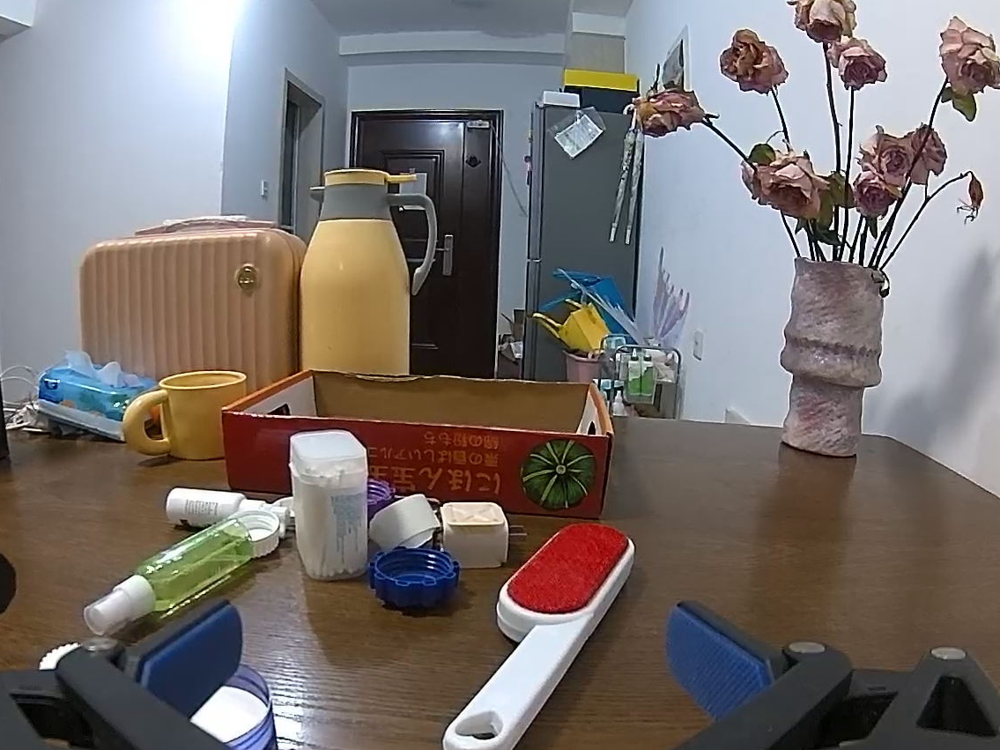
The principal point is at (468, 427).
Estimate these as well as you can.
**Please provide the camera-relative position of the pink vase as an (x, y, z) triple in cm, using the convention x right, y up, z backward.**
(44.3, 14.7, -67.1)

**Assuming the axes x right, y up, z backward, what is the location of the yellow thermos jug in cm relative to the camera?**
(-12.0, 19.3, -74.5)

